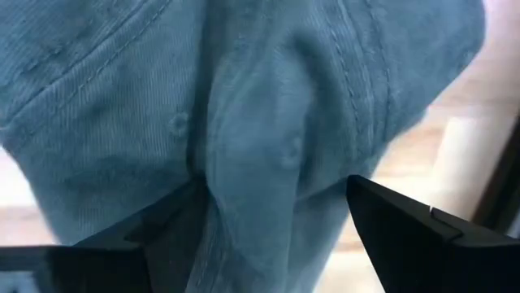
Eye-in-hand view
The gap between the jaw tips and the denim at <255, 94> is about 42 mm.
